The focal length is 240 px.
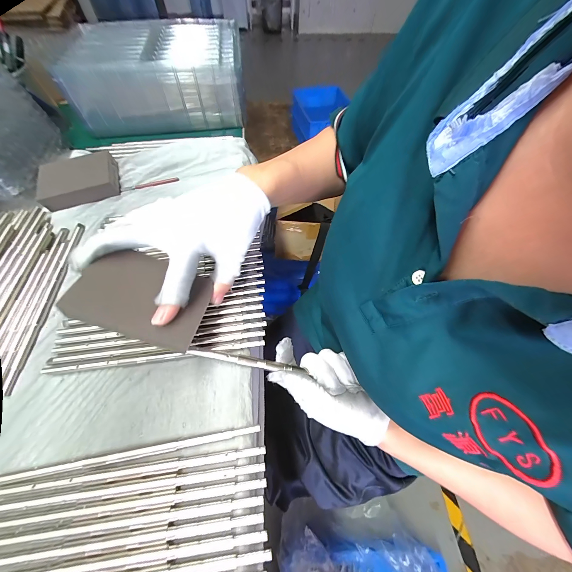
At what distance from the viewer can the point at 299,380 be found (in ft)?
0.790

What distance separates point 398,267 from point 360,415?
0.475 ft

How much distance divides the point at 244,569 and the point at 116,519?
0.099m

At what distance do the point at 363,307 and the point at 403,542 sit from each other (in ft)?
2.676

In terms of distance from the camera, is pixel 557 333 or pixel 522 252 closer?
pixel 557 333

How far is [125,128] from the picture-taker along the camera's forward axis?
1.476 ft

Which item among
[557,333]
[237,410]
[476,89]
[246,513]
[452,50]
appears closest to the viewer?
[557,333]

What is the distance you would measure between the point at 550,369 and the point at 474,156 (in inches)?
4.66

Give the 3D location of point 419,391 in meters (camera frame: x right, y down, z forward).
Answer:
(0.096, 0.076, 0.177)

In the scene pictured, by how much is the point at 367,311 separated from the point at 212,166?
1.112 feet

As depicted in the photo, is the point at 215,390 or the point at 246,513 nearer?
the point at 246,513

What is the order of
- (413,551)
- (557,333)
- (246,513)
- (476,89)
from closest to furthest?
(557,333)
(476,89)
(246,513)
(413,551)

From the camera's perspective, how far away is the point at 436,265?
0.505 ft

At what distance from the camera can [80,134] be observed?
0.450m

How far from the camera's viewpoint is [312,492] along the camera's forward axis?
0.342m

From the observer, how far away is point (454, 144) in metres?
0.134

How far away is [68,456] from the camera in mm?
206

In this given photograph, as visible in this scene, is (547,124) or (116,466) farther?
(116,466)

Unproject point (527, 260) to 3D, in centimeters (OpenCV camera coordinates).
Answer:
(12.8, -1.4, 13.0)

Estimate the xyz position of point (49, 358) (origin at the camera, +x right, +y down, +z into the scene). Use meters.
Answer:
(-0.235, 0.072, 0.244)

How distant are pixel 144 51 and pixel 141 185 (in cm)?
23.2

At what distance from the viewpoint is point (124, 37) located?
41.5 cm

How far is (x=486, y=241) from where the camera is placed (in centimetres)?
14.4
